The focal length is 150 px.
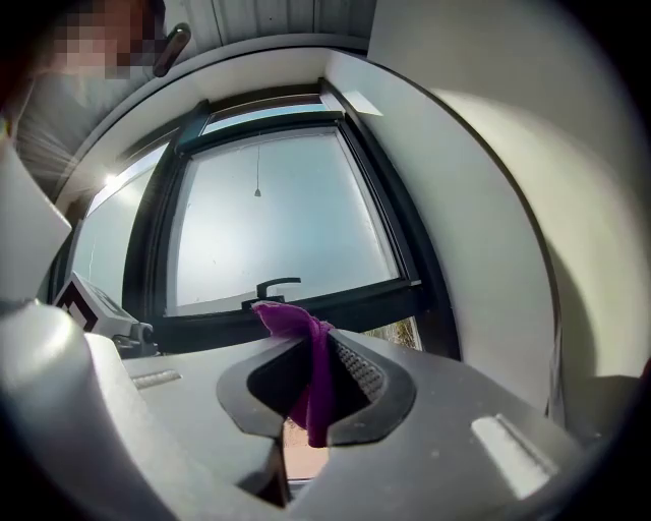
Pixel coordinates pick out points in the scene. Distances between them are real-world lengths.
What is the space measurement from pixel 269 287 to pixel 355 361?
36.1 centimetres

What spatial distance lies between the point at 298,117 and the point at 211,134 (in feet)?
1.437

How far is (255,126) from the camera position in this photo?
0.559 m

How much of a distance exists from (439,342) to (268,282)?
0.495 m

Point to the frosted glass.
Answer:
(270,214)

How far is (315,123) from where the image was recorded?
0.594 m

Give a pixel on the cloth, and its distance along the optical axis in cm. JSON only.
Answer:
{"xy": [320, 389], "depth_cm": 9.2}

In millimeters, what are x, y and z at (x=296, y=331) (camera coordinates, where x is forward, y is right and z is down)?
(99, -19, 51)

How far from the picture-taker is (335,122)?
0.600 metres

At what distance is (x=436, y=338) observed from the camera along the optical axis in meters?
0.333

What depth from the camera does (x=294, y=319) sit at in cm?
10.0

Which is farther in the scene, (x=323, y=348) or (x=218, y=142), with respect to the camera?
(x=218, y=142)

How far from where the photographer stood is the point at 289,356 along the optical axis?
75mm

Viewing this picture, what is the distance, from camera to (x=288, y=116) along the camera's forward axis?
1.854 feet

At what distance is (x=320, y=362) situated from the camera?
9.5cm

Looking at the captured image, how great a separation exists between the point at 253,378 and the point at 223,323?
0.354 metres

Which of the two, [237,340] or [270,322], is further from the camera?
[237,340]

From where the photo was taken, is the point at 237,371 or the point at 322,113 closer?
the point at 237,371

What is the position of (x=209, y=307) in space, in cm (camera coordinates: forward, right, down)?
(35.8, -31.7, 14.1)
